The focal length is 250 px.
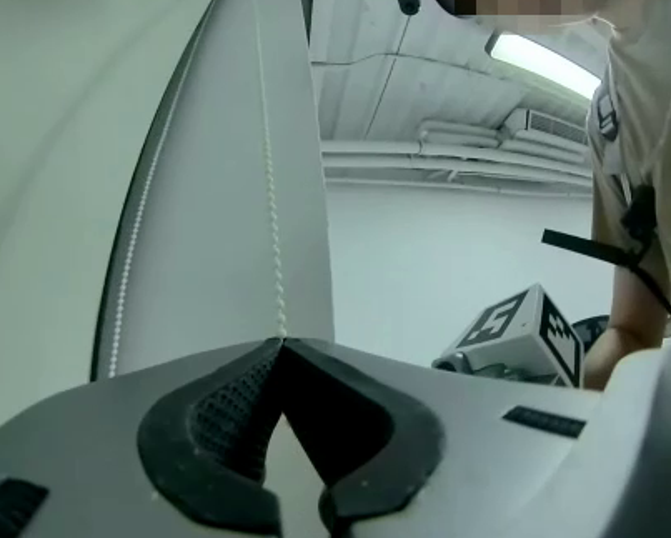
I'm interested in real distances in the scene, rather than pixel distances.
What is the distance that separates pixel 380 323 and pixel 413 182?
49.04 inches

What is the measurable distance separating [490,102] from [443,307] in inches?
66.37

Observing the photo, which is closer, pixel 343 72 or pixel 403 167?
pixel 343 72

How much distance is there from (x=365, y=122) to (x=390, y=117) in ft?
0.673

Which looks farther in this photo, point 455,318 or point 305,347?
point 455,318

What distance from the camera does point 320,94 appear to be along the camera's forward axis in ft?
4.914

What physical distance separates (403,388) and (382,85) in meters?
1.955

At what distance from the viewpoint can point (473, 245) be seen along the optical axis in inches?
85.54

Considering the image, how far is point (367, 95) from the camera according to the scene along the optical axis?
157.3cm

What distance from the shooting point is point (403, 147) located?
1.762 m

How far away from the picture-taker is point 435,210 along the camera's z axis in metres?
2.195

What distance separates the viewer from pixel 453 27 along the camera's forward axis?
1.113m

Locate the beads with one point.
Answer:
[273,225]

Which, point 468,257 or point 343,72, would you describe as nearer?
point 343,72

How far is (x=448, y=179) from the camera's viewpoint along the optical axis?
2.223m

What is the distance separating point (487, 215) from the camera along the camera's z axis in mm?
2299

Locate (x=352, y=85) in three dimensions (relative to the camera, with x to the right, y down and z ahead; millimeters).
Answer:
(168, -1242, 1469)

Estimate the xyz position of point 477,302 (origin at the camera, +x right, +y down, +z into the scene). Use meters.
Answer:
(1.152, 0.296, 2.038)
